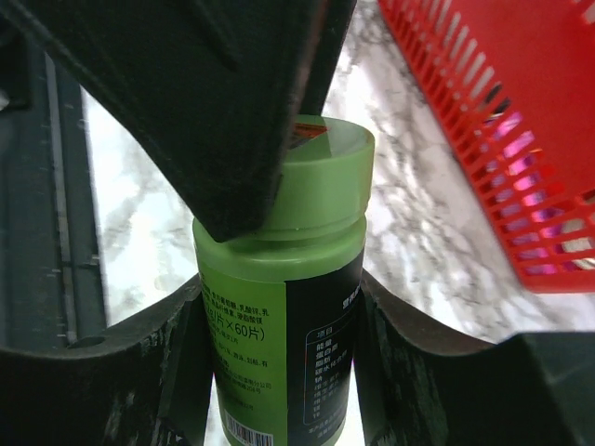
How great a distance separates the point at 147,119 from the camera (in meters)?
0.07

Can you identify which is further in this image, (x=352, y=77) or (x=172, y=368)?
(x=352, y=77)

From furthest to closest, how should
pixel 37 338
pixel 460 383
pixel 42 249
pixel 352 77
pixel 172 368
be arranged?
pixel 352 77
pixel 42 249
pixel 37 338
pixel 172 368
pixel 460 383

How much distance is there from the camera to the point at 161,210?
344mm

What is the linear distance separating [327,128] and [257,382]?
74 mm

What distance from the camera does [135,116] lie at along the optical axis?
6.4 cm

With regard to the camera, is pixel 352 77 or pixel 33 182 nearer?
pixel 33 182

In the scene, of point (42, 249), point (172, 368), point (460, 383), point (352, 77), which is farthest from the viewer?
point (352, 77)

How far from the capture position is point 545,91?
249 millimetres

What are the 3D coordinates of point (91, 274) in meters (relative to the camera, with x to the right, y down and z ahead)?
(-0.187, 0.044, 0.324)

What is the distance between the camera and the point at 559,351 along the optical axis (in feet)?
0.11

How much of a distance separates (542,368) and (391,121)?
392 millimetres

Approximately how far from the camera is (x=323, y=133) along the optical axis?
97 mm

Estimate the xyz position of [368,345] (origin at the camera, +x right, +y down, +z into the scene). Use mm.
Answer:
(20, 35, 106)

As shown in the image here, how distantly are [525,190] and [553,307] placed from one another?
134mm

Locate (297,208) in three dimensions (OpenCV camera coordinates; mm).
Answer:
(-1, -4, 81)

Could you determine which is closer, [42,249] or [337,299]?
[337,299]

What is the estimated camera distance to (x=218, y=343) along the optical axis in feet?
0.34

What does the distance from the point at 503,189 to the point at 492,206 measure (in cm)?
2.8

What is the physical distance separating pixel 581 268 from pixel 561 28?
17.2 centimetres

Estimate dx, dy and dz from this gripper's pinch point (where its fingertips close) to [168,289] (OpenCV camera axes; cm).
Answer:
(-11.0, 3.7, 17.3)

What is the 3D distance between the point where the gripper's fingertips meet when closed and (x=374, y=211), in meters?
0.23

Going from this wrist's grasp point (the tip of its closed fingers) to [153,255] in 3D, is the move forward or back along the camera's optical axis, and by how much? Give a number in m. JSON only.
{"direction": "forward", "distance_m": 0.181}

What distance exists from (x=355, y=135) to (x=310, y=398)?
76 mm

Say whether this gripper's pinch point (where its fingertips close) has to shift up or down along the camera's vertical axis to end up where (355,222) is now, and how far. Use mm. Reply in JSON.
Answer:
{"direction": "up", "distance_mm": 20}

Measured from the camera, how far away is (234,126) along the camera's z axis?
63mm

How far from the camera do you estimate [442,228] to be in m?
0.36
